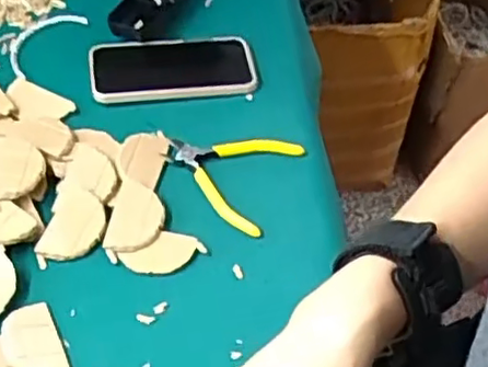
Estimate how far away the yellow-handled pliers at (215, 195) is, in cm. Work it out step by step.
Edge pixels: (168, 154), (305, 154)
Real span across the line of sight ~ 12.7 cm
Apparent span = 305 - 168 = 137 px
Focal length ~ 700 px
Distance = focal length * real span / apparent span = 700 * 12.7 / 137 = 64.9 cm
